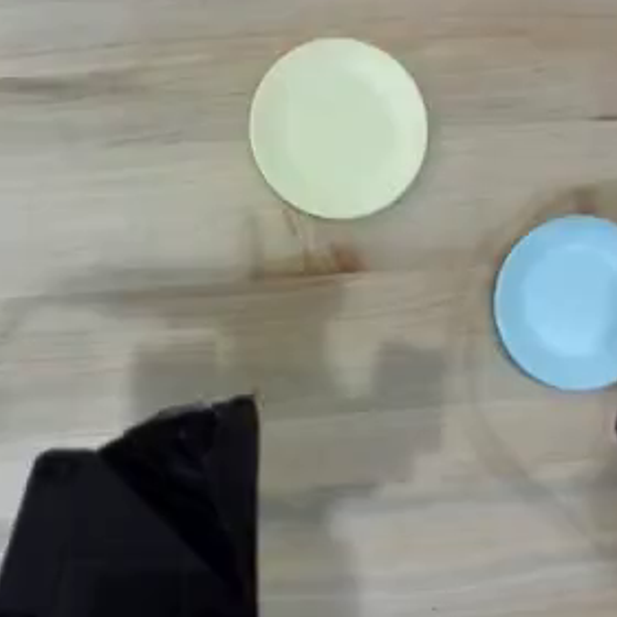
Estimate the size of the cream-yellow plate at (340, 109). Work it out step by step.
Actual size ≈ 11.3 cm
Edge pixels: (338, 38), (338, 217)
Size in the image = 217 - 38 = 179 px
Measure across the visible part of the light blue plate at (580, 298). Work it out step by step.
Actual size ≈ 11.3 cm
Edge pixels: (578, 217), (578, 388)
Size in the image = 388 - 217 = 171 px
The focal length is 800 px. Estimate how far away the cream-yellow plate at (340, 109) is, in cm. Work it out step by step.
Distance = focal length · actual size / size in the image = 800 · 11.3 / 179 = 50.5 cm
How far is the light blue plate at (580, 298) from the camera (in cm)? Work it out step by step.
Distance = focal length · actual size / size in the image = 800 · 11.3 / 171 = 52.9 cm
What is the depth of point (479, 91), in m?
0.53
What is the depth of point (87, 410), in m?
0.51
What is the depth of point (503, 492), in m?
0.53
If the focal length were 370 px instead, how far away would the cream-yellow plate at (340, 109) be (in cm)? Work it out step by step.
Distance = focal length · actual size / size in the image = 370 · 11.3 / 179 = 23.4 cm
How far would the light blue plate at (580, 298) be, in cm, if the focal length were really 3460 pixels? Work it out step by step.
Distance = focal length · actual size / size in the image = 3460 · 11.3 / 171 = 228.6 cm
